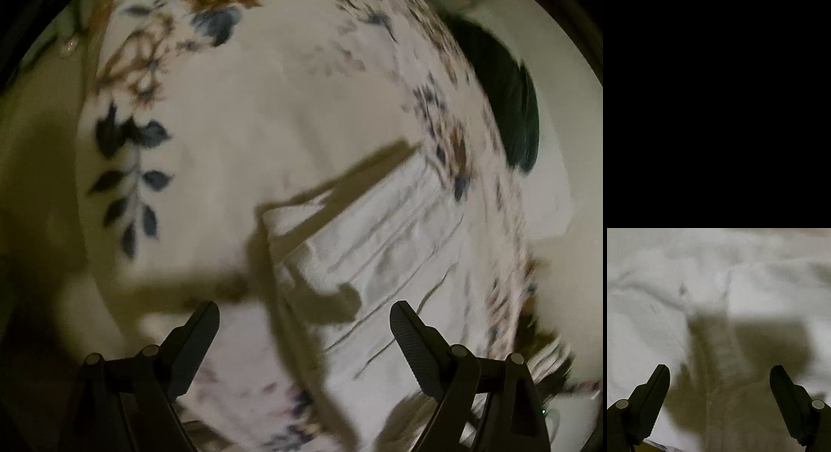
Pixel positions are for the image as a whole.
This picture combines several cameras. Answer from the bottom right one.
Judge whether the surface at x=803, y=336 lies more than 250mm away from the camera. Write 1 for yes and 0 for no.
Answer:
0
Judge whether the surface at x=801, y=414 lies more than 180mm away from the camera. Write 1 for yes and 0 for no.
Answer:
0
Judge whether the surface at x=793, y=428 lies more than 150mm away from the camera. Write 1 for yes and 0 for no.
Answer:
0
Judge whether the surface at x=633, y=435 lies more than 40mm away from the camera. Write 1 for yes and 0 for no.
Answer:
1
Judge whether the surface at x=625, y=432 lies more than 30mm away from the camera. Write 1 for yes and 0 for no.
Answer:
1
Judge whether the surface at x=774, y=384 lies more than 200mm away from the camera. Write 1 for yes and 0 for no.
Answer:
0
